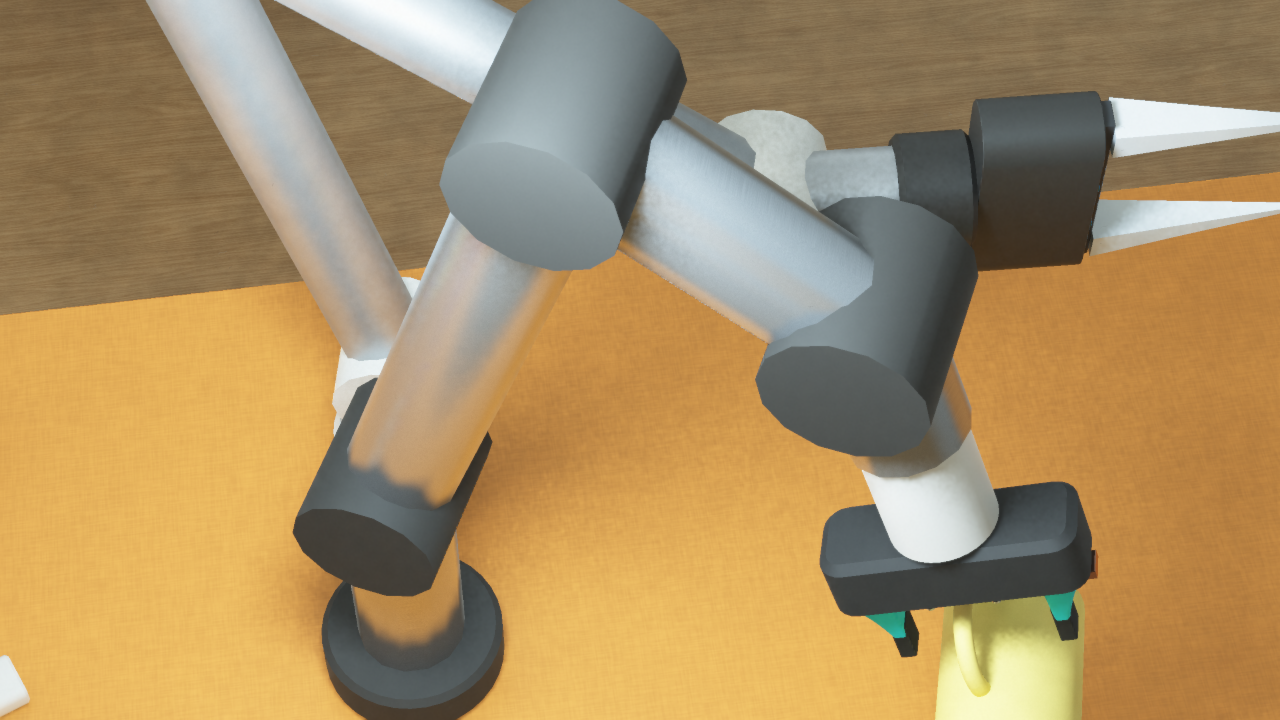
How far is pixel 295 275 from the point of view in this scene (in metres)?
2.51

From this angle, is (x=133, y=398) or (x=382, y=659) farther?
(x=133, y=398)

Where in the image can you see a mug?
[1009, 663]

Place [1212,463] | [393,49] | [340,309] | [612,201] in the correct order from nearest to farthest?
[612,201] → [393,49] → [340,309] → [1212,463]

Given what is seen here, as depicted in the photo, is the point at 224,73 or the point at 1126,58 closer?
the point at 224,73

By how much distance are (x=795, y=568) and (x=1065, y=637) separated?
0.31 m

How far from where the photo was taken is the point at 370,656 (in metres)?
1.55

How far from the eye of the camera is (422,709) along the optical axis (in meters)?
1.53

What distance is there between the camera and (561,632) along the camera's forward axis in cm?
159.8

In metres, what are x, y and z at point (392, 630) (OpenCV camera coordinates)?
(-0.143, 0.156, 1.504)

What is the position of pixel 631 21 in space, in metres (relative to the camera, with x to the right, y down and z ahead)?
(-0.004, -0.146, 1.122)

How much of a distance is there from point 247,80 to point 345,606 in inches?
14.47

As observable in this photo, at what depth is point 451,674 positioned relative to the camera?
60.70 inches

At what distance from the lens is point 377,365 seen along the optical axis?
154.1 centimetres

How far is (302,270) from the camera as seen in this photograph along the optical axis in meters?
1.48

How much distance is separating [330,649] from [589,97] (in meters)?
0.56

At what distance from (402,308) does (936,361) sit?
447mm

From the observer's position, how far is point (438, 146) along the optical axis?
260.6 centimetres
